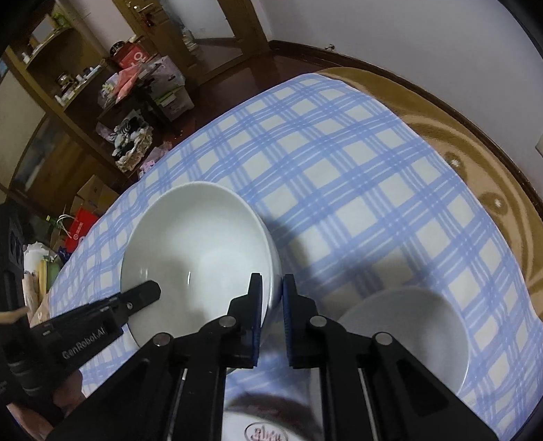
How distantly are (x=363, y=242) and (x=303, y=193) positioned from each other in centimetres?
7.4

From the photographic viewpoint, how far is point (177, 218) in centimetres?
16.7

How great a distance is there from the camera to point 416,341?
0.349ft

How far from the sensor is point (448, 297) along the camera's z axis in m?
0.124

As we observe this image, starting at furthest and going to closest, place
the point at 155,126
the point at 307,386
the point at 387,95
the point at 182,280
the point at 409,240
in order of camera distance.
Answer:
the point at 155,126 > the point at 387,95 > the point at 182,280 > the point at 409,240 > the point at 307,386

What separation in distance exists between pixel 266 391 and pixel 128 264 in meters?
0.160

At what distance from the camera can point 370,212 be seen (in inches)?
6.89

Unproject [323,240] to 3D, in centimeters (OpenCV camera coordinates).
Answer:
(4.5, 1.7, 17.9)

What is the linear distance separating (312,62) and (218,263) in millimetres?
1640

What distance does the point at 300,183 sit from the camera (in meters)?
0.210

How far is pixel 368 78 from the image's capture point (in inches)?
11.33

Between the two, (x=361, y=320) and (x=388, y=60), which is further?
(x=388, y=60)

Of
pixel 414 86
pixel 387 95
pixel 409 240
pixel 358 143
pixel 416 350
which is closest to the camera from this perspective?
pixel 416 350

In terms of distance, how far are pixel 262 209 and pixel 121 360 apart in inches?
11.27

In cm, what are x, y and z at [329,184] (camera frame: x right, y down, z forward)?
(5.6, -3.5, 19.8)

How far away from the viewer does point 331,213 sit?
0.611 feet

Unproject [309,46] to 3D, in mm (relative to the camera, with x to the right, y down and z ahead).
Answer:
(277, -1265, 1152)

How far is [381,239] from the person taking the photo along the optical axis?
164 millimetres

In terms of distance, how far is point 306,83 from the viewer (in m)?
0.292

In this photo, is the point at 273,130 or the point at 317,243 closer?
the point at 317,243

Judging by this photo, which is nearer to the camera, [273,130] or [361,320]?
[361,320]

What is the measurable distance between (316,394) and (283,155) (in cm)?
22.3

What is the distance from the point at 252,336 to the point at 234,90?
1570 millimetres
